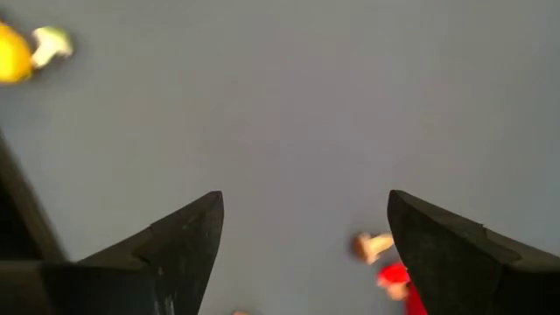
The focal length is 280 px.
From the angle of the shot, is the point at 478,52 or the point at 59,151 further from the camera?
the point at 59,151

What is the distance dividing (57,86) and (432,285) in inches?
14.34

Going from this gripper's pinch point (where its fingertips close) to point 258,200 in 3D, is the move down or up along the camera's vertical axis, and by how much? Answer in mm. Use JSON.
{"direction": "down", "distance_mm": 25}

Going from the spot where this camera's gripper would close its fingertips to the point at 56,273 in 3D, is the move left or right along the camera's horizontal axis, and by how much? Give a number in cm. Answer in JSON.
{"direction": "left", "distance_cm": 4.2}

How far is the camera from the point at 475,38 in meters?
0.241

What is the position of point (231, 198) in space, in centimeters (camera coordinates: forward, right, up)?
(28.1, -4.8, -4.2)

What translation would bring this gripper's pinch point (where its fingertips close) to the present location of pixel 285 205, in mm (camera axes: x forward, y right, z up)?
(166, -5, -29)

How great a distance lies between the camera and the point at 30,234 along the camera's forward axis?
1.031 ft

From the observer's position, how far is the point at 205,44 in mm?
270

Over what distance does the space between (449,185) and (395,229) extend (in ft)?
0.604

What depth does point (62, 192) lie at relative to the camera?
0.304 meters

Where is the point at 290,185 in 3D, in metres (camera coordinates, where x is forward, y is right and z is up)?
(0.273, 0.010, -0.028)

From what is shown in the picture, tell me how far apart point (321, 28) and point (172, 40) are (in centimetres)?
14.2

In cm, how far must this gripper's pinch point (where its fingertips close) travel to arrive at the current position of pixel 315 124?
16.4

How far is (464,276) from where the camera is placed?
0.070 metres

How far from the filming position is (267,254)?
282 mm

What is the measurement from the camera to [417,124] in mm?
254

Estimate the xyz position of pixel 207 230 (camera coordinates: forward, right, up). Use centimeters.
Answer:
(8.9, -2.3, -2.3)

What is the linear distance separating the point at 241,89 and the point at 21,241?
30.2 cm

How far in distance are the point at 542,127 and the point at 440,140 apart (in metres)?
0.083

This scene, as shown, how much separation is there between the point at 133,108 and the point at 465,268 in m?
0.299

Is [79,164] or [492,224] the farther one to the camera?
[79,164]

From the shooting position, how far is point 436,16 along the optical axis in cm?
24.3

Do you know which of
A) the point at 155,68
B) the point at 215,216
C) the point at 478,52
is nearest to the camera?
the point at 215,216

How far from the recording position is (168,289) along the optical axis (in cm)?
6.8

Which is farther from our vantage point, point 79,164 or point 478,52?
point 79,164

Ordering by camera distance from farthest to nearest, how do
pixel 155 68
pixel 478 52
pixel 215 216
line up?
pixel 155 68 > pixel 478 52 > pixel 215 216
